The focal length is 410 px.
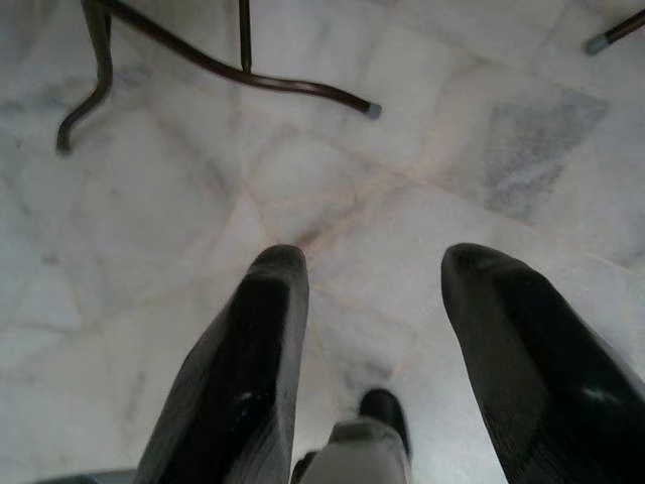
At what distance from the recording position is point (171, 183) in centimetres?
81.3

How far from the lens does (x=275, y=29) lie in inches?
33.11

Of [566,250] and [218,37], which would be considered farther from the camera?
[218,37]

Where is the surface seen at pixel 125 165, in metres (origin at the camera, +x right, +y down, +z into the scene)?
(-0.411, -0.153, 0.848)

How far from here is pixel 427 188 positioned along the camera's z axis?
69.4 centimetres

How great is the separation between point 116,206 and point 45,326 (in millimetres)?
274

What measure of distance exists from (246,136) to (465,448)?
645mm

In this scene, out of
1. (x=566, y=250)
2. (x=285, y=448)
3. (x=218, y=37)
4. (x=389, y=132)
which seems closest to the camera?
(x=285, y=448)

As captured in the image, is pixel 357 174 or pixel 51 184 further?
pixel 51 184

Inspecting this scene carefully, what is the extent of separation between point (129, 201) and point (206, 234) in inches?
7.97

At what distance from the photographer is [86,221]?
0.842 meters

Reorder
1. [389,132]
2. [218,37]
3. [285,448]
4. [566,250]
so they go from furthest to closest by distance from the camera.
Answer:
[218,37], [389,132], [566,250], [285,448]

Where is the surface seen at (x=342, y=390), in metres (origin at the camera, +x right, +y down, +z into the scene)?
(0.030, 0.238, 0.647)

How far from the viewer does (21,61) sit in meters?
0.919

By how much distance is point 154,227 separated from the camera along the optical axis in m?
0.799

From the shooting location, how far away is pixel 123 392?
73.0cm

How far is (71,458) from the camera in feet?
2.395

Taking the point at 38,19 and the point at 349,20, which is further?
the point at 38,19

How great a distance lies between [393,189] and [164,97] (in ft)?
1.724

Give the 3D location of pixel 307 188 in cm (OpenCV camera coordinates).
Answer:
(-2.8, -9.2, 73.2)

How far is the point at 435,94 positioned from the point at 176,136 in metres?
0.514

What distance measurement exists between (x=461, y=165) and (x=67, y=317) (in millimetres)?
797

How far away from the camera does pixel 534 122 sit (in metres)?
0.689
